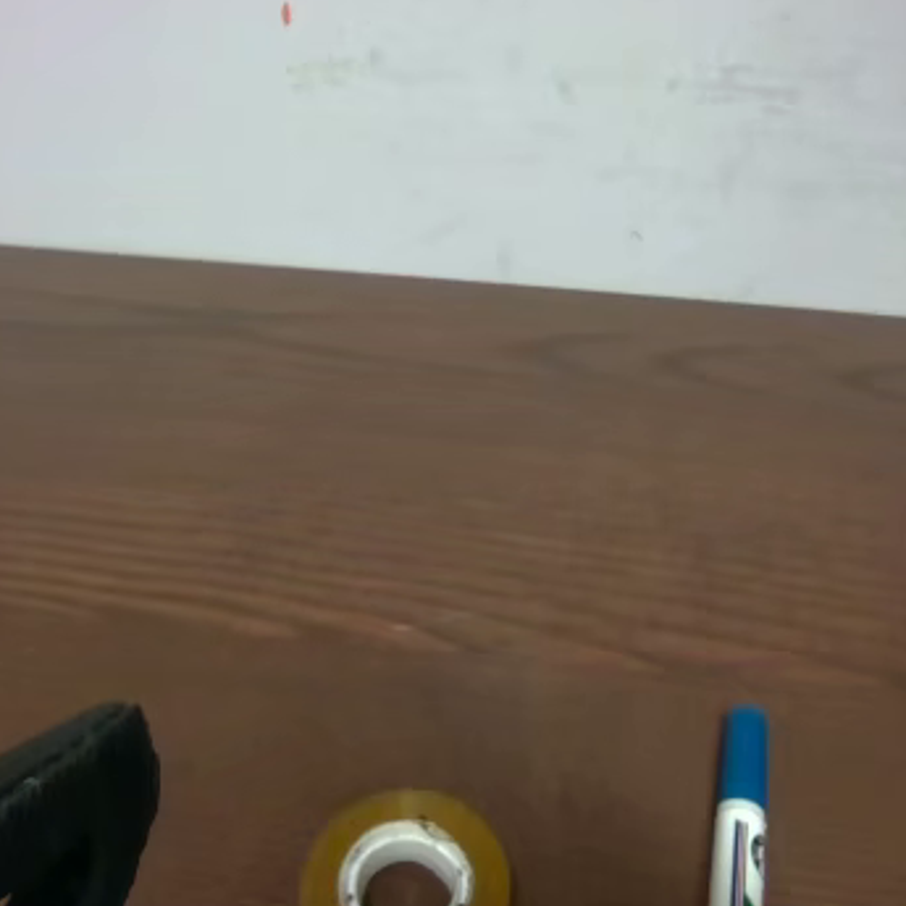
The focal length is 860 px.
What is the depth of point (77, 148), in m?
0.577
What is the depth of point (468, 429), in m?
0.447
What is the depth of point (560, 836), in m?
0.258
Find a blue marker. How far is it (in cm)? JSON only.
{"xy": [739, 818], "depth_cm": 24.9}
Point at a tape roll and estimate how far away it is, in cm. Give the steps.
Location: (395, 828)
Edge pixels: (311, 857), (505, 857)
Size in pixels = 505 − 311 = 194 px
Physical size ≈ 5.3 cm
Distance from the camera = focal length × physical size ÷ size in pixels = 860 × 5.3 ÷ 194 = 23.5 cm
